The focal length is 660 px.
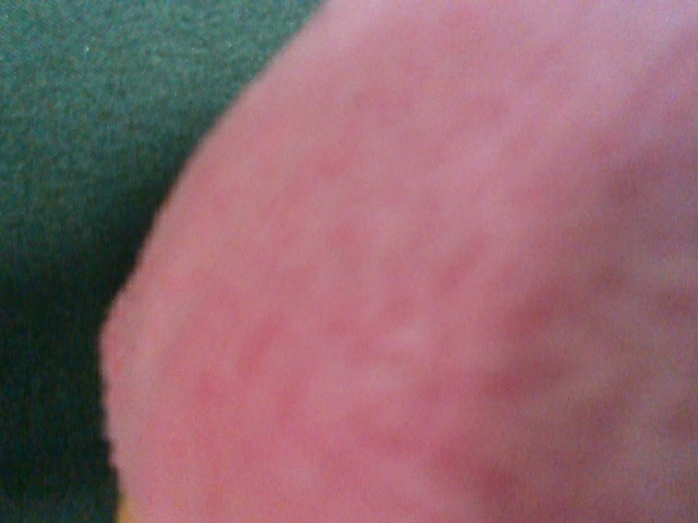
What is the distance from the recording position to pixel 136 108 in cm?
11.1

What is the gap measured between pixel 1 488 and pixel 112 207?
0.051m

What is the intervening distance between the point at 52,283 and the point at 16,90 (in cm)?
3.3

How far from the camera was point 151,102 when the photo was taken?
0.111m

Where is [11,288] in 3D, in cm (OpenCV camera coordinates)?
(-5.6, 0.4, 11.1)

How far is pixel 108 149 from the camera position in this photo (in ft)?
0.364

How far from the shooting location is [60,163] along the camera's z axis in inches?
4.37

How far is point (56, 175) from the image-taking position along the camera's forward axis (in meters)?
0.111

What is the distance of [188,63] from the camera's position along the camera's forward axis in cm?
11.1

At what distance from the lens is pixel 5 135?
0.365 ft

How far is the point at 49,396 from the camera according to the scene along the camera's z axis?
0.366 ft

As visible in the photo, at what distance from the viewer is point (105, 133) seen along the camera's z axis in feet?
0.364

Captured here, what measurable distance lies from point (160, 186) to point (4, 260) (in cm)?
2.9

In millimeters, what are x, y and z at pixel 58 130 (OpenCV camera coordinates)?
(-48, -22, 111)

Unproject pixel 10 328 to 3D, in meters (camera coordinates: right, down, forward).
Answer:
(-0.057, 0.011, 0.111)
